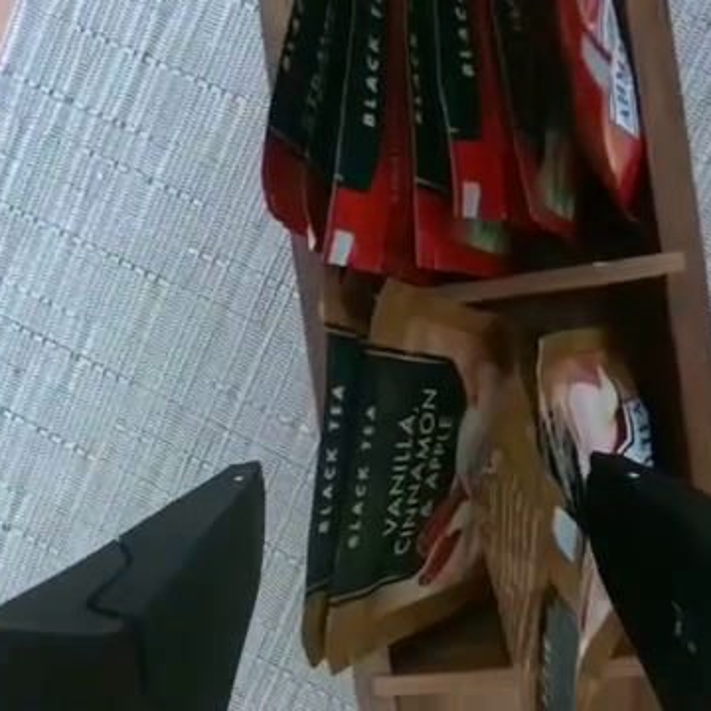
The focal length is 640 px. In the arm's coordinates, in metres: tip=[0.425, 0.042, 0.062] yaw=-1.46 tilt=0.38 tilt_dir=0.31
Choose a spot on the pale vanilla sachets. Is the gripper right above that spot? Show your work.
Pale vanilla sachets: pixel (386, 484)
Spot straight below the gripper: (420, 474)
Gap right in the image ≈ -0.006 m
Gap up in the image ≈ -0.001 m
Image right, in the arm's axes = (cos(yaw), sin(yaw)) = (cos(-1.46), sin(-1.46)) = (0.111, -0.994)
Image up, in the arm's axes = (-sin(yaw), cos(yaw)) = (0.994, 0.111)
Move = gap right × image right + gap up × image up = -0.006 × (0.111, -0.994) + (-0.001) × (0.994, 0.111) = (-0.002, 0.006) m
New position = tip + move = (0.425, 0.042) + (-0.002, 0.006) = (0.423, 0.048) m
Length of the move = √((-0.002)² + 0.006²) = 0.006 m
Lined up (within 0.02 m)? 0.006 < 0.02, so yes
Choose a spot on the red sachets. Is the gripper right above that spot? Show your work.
Red sachets: pixel (415, 139)
Spot straight below the gripper: (420, 474)
Gap right in the image ≈ -0.001 m
Gap up in the image ≈ 0.052 m
Image right, in the arm's axes = (cos(yaw), sin(yaw)) = (cos(-1.46), sin(-1.46)) = (0.111, -0.994)
Image up, in the arm's axes = (-sin(yaw), cos(yaw)) = (0.994, 0.111)
Move = gap right × image right + gap up × image up = -0.001 × (0.111, -0.994) + 0.052 × (0.994, 0.111) = (0.052, 0.007) m
New position = tip + move = (0.425, 0.042) + (0.052, 0.007) = (0.477, 0.049) m
Length of the move = √(0.052² + 0.007²) = 0.052 m
Lined up (within 0.02 m)? 0.052 ≥ 0.02, so no
